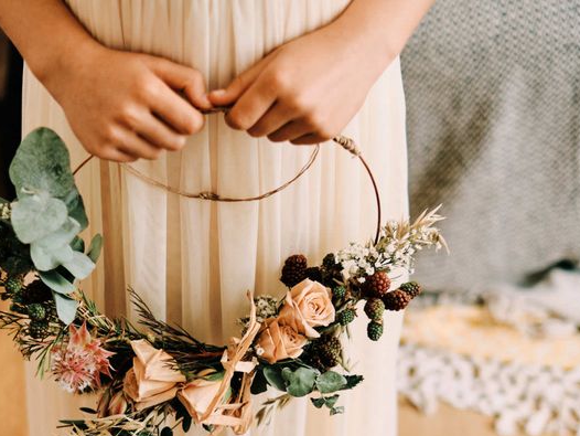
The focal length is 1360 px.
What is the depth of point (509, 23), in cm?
131.9
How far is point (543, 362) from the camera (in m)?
1.51
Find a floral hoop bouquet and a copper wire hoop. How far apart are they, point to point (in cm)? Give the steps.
Floral hoop bouquet: at (158, 349), depth ≈ 94.4 cm
Copper wire hoop: at (268, 193), depth ≈ 89.9 cm
Offset across the image ≈ 12.7 cm
Depth offset = 94.4 − 89.9 = 4.5 cm
Total distance = √(offset across the image² + depth offset²) = √(12.7² + 4.5²) = 13.5 cm
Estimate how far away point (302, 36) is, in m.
0.86
